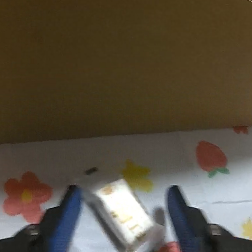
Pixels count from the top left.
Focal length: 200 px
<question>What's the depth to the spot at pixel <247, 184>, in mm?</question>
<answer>153 millimetres</answer>
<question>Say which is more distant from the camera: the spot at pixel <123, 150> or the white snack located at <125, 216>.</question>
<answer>the spot at pixel <123, 150></answer>
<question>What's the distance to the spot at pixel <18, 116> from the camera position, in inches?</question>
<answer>4.4 inches</answer>
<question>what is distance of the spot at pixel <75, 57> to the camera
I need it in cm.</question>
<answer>8.7 centimetres</answer>
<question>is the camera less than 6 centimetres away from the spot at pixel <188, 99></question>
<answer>no</answer>
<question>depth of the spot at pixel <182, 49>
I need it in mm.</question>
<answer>96 millimetres</answer>
